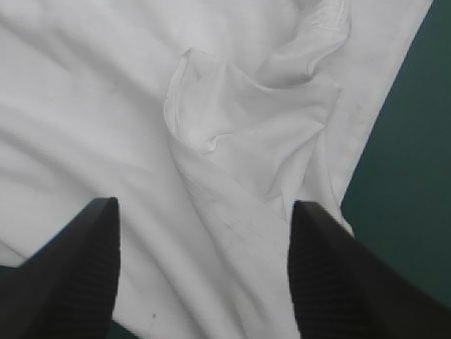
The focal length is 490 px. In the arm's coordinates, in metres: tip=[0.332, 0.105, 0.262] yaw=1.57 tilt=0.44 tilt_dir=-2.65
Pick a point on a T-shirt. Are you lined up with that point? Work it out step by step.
T-shirt: pixel (28, 37)
Where the gripper would land: (261, 168)
Offset right in the picture ≈ -0.152 m
Offset up in the picture ≈ 0.077 m
Picture right, in the arm's axes = (cos(yaw), sin(yaw)) = (cos(1.57), sin(1.57)) = (0.001, 1.000)
Picture up, in the arm's axes = (-sin(yaw), cos(yaw)) = (-1.000, 0.001)
Move = offset right · picture right + offset up · picture up = -0.152 · (0.001, 1.000) + 0.077 · (-1.000, 0.001) = (-0.077, -0.152) m
Goal = tip + move = (0.332, 0.105) + (-0.077, -0.152) = (0.255, -0.047) m
Distance to move = √((-0.077)² + (-0.152)²) = 0.170 m
Lined up (within 0.02 m)? 0.170 ≥ 0.02, so no
